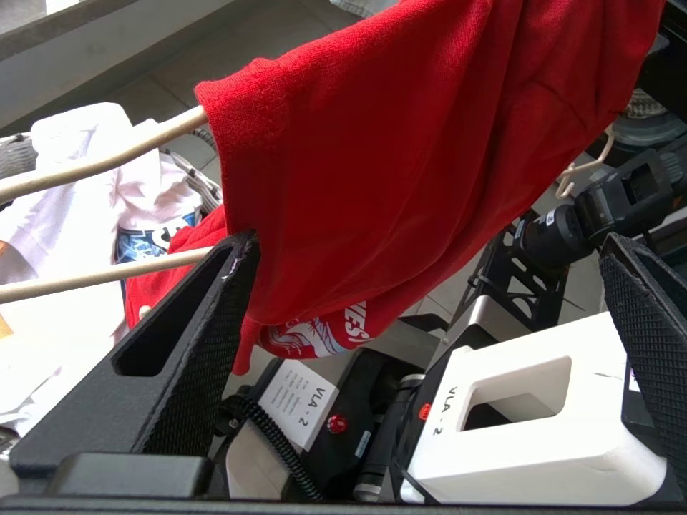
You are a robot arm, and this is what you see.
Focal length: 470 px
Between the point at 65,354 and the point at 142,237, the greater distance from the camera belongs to the point at 142,237.
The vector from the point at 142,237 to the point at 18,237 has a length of 12.3 cm.
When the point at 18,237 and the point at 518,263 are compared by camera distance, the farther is the point at 518,263.
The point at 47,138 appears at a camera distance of 58.3 cm.
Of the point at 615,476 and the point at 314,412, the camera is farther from the point at 314,412.
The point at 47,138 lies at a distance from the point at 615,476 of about 67.6 cm.
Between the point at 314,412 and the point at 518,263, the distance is 38.3 cm.
